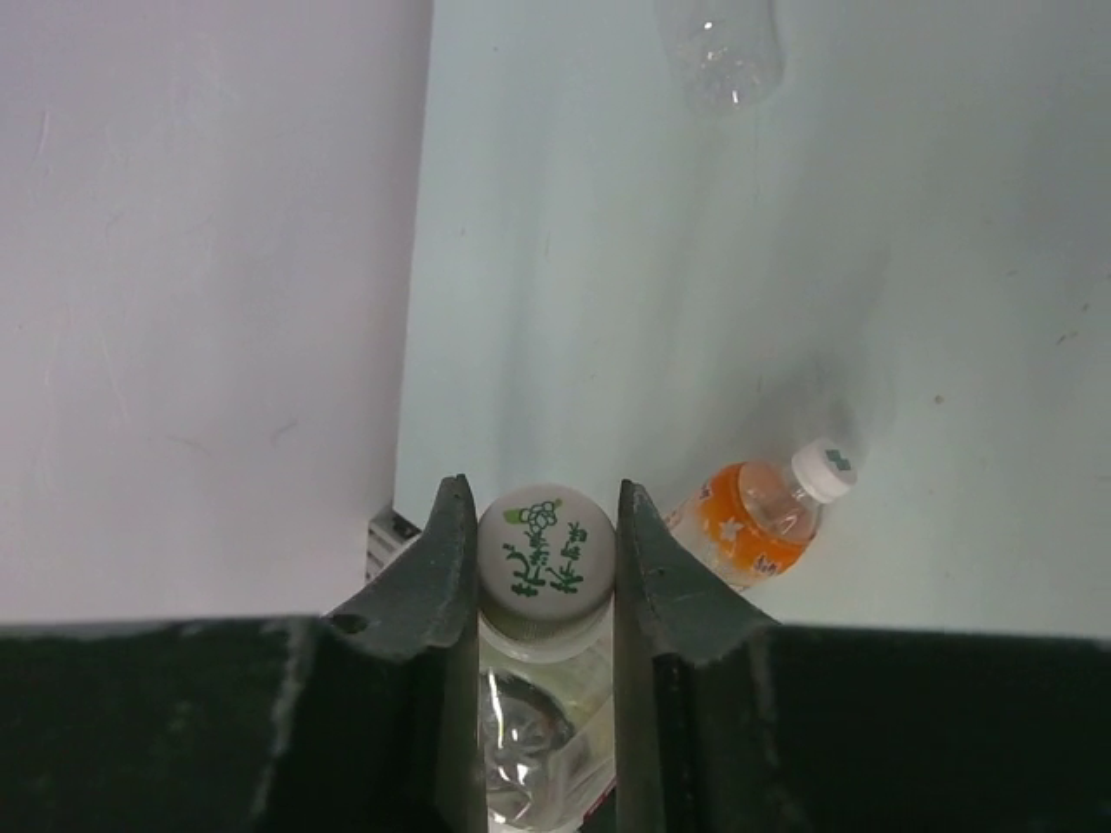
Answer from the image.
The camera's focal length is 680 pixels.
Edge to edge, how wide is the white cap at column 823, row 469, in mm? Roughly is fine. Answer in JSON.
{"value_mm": 30}
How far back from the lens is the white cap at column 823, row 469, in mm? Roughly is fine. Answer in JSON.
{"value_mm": 339}
